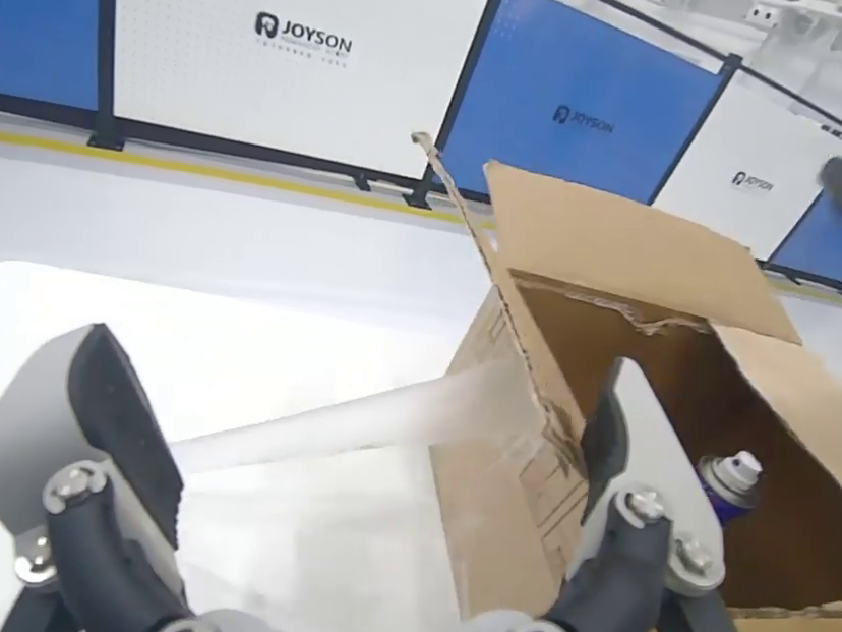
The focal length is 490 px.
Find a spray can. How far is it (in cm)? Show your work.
Position in the image: (729, 480)
Edges: (723, 457), (749, 511)
Span in the image = √((749 - 723)² + (511 - 457)²) = 60 px
Physical span ≈ 4.0 cm
Depth = focal length × physical span / span in the image = 490 × 4.0 / 60 = 32.7 cm
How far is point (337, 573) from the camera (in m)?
0.308
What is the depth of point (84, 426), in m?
0.085
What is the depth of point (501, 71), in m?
2.201
